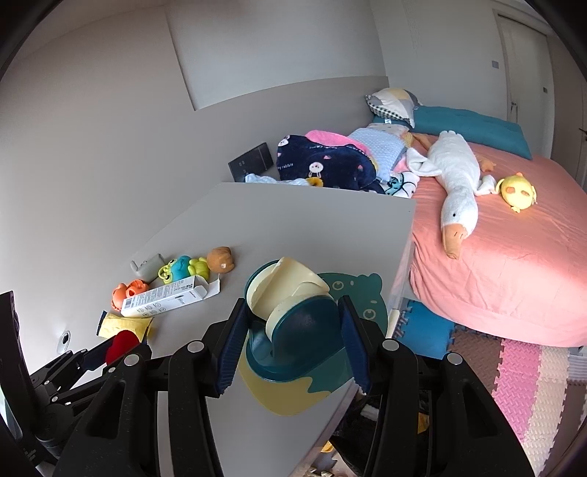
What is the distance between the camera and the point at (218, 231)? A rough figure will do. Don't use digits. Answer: Thirty-nine centimetres.
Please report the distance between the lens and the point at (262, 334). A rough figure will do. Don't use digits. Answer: Eleven centimetres.
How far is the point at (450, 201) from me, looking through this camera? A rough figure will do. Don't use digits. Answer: Sixty-one centimetres.
